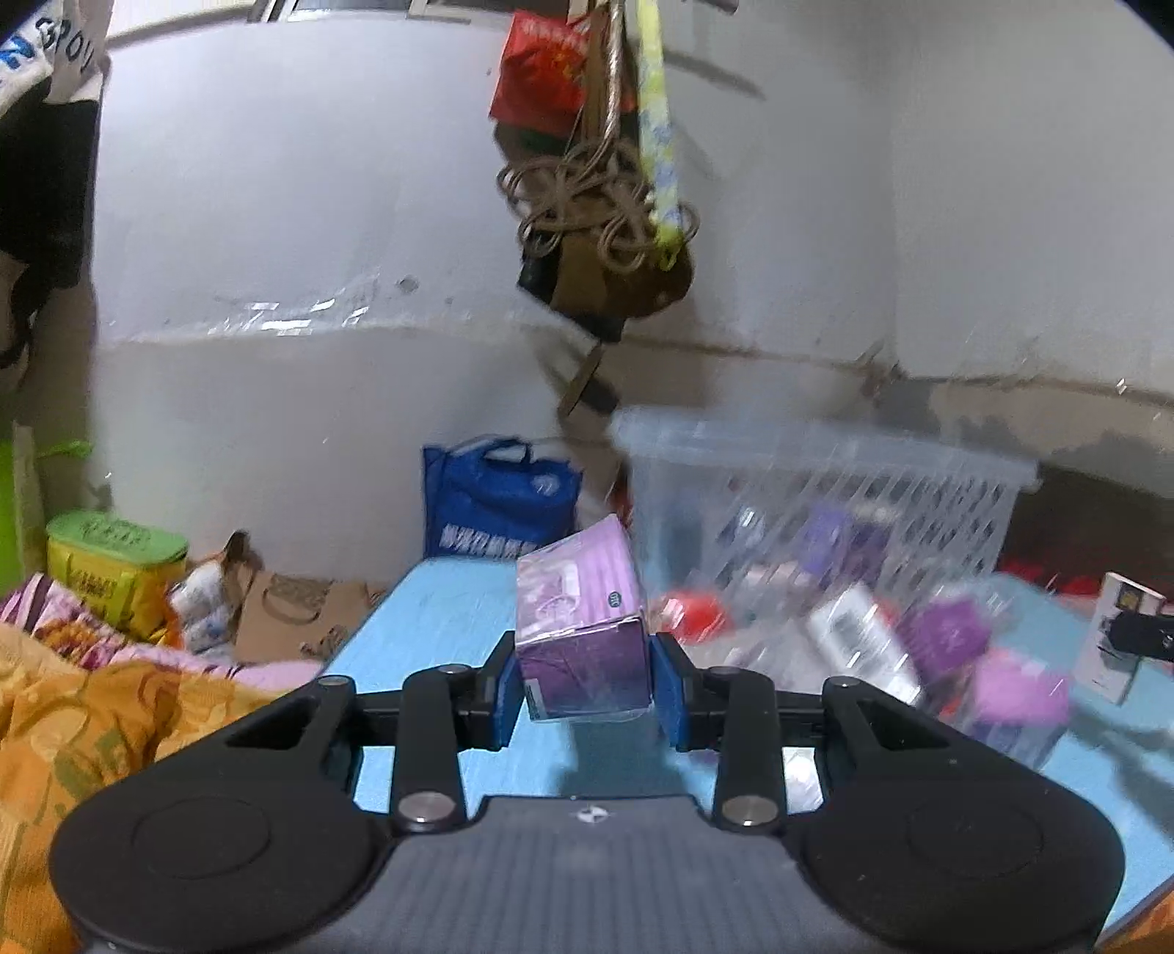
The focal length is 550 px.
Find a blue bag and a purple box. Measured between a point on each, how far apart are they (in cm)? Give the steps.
Blue bag: pixel (491, 505), depth ≈ 85.7 cm
Purple box: pixel (580, 647), depth ≈ 13.9 cm
Gap across the image ≈ 15.5 cm
Depth gap = 85.7 − 13.9 = 71.8 cm
Total distance = √(gap across the image² + depth gap²) = √(15.5² + 71.8²) = 73.5 cm
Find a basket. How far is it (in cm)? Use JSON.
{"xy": [727, 498], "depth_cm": 27.0}
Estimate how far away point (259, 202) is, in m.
0.72
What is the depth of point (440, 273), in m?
0.87
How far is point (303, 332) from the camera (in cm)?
81.0
